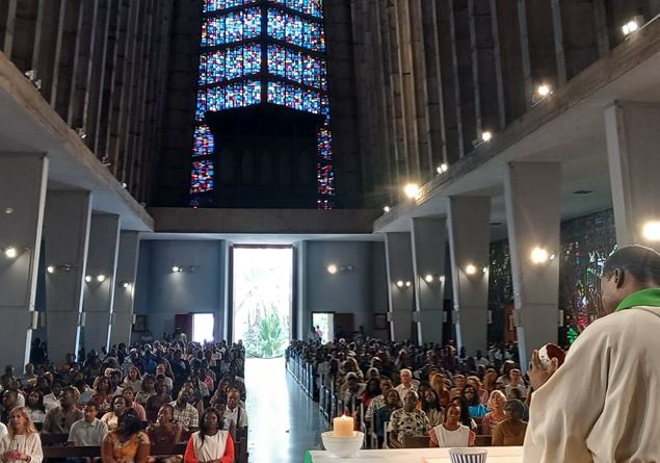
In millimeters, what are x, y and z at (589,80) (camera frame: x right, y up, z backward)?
(3711, 2152, -8344)

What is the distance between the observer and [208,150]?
30.7 m

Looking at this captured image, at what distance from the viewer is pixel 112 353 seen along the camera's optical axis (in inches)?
651

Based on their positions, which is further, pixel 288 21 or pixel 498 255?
pixel 288 21

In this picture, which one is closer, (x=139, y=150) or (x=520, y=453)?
(x=520, y=453)

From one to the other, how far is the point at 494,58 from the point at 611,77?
715 cm

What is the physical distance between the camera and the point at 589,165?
13.4 m

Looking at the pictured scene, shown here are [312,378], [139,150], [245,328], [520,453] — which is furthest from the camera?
[245,328]

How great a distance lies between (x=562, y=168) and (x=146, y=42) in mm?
17531

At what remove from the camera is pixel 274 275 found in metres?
30.9

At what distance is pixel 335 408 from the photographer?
1077 cm

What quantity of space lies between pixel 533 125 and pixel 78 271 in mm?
12205

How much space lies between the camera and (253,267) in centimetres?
3080

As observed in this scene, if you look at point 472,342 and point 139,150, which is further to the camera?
point 139,150

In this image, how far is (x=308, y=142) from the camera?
29.2 metres

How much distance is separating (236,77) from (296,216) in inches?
424

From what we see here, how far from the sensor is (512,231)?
12680mm

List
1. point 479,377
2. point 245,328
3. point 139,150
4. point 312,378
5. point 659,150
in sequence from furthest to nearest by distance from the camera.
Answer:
1. point 245,328
2. point 139,150
3. point 312,378
4. point 479,377
5. point 659,150

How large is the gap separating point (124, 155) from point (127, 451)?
58.4 ft

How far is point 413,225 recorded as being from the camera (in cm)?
2073

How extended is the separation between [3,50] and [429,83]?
12802 millimetres

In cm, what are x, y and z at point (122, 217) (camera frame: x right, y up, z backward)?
(-745, 48, -2095)

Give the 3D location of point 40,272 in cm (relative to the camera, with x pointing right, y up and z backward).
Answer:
(-1217, -170, -2452)
